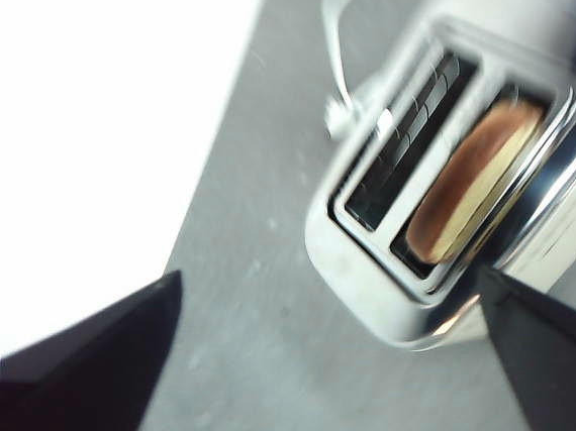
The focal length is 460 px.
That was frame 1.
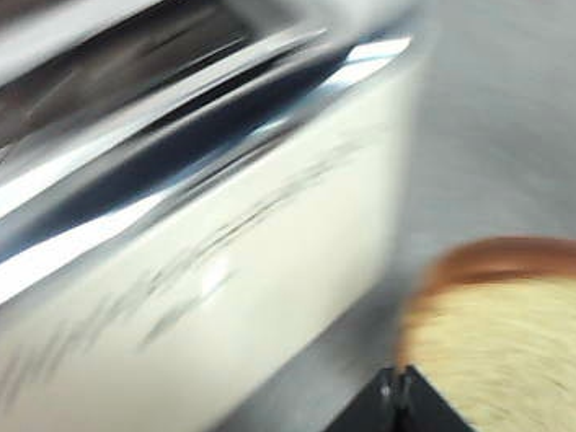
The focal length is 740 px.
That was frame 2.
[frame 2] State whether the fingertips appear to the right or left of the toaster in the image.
Right
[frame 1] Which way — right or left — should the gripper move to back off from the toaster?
Left
